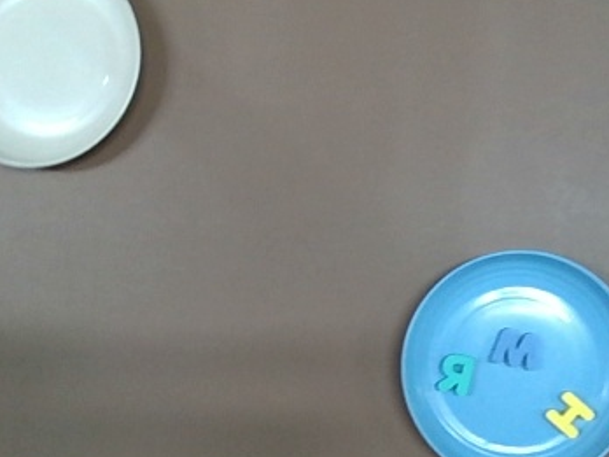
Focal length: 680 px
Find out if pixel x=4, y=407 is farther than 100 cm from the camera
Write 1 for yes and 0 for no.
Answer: 0
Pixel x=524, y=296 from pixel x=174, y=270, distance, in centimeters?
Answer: Just about 31.3 cm.
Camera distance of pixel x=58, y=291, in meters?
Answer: Depth: 0.651 m.
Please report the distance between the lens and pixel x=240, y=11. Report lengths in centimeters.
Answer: It's roughly 63.6 cm from the lens.
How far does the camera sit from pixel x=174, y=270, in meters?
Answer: 0.631 m, roughly.
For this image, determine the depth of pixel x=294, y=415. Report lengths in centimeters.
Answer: Pixel x=294, y=415 sits about 59.8 cm away.
